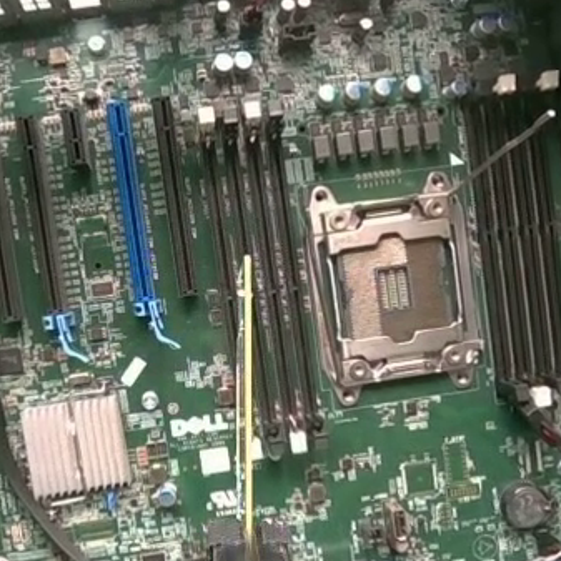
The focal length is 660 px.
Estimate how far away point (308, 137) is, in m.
0.303
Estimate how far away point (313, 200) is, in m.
0.304
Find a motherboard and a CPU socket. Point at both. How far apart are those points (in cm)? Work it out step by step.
Motherboard: at (307, 135), depth ≈ 30.3 cm
CPU socket: at (388, 260), depth ≈ 30.5 cm
Gap in the image plane ≈ 6.9 cm
Depth gap = 30.5 - 30.3 = 0.2 cm
Distance = √(gap in the image plane² + depth gap²) = √(6.9² + 0.2²) = 6.9 cm
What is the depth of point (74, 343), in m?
0.301
